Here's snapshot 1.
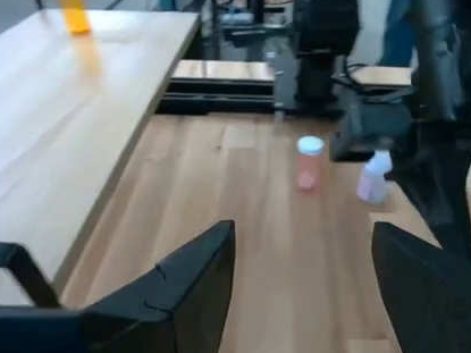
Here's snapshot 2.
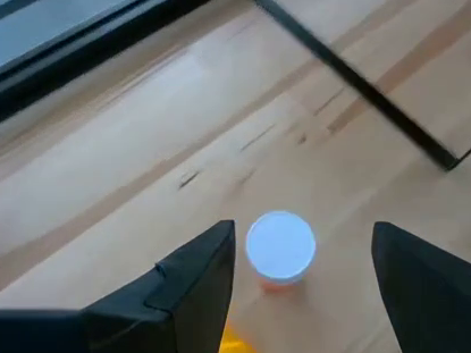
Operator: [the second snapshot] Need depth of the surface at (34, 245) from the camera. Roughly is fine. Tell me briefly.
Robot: Around 8in.
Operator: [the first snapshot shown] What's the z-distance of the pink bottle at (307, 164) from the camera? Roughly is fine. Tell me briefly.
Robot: Estimated at 16in.
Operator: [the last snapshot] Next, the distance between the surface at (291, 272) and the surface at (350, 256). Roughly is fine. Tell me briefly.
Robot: Somewhere around 2in.
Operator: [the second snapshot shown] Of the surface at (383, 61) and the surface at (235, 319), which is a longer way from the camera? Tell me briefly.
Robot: The surface at (383, 61), I'd say.
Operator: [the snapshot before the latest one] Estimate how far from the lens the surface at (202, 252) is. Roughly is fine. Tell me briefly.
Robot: About 3in from the camera.
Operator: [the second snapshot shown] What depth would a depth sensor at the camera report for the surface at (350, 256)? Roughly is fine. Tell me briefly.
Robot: Maybe 7in.
